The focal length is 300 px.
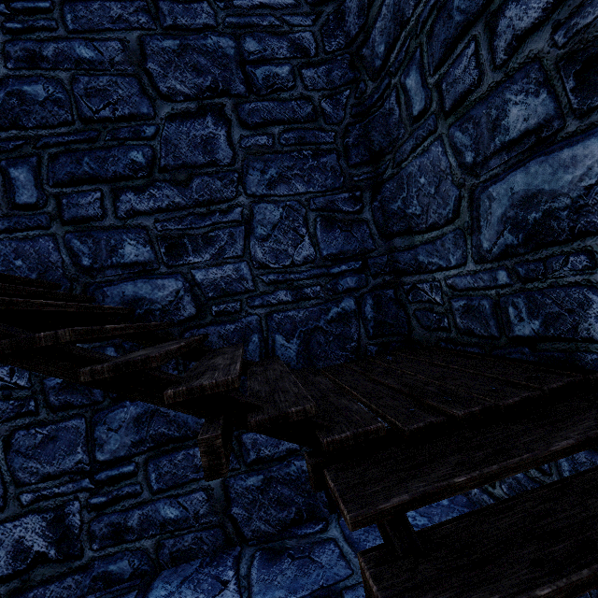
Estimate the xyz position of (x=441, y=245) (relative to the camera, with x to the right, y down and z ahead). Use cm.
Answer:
(139, -53, 292)

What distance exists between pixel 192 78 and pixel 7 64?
1876mm

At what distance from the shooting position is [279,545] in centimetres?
317

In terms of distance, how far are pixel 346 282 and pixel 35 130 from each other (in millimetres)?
3759

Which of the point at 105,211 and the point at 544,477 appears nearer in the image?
the point at 544,477

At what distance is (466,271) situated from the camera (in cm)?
267

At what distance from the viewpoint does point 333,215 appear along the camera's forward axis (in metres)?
3.68

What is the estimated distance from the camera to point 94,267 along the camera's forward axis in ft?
10.5

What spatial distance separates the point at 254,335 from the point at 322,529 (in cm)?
224

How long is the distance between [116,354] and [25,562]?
2.14 m

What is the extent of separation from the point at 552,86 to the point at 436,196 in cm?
116

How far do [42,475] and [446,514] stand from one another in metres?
4.15

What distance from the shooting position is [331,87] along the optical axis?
12.4 ft

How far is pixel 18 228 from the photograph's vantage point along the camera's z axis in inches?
122

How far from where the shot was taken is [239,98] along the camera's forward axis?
3570 millimetres

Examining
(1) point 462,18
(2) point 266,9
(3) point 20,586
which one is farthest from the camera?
(2) point 266,9

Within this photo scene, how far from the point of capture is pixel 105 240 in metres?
3.23

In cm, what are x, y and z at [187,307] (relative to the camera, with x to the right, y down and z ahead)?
(-124, 10, 333)

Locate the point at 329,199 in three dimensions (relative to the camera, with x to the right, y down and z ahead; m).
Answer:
(0.37, -1.23, 3.69)

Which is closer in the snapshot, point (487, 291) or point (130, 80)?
point (487, 291)

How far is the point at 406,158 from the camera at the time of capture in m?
3.20

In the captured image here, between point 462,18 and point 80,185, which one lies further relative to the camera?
point 80,185

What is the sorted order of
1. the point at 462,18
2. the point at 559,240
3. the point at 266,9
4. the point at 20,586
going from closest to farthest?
the point at 559,240, the point at 462,18, the point at 20,586, the point at 266,9
